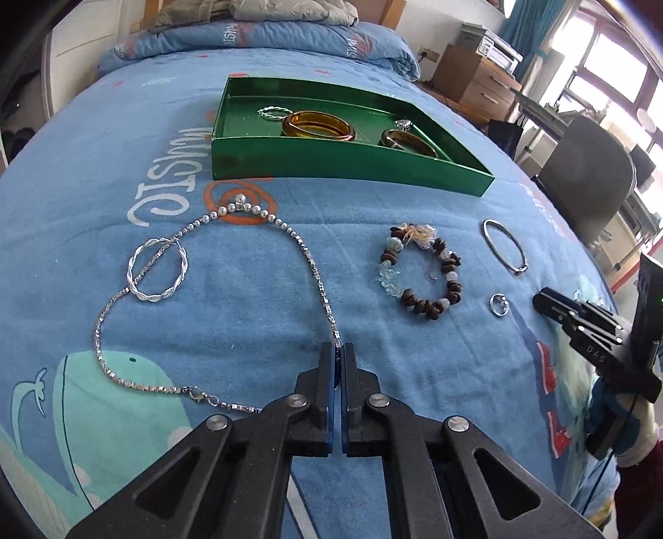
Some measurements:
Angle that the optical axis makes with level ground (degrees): 54 degrees
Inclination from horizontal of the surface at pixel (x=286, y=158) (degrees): 85 degrees
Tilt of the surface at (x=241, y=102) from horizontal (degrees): 2 degrees
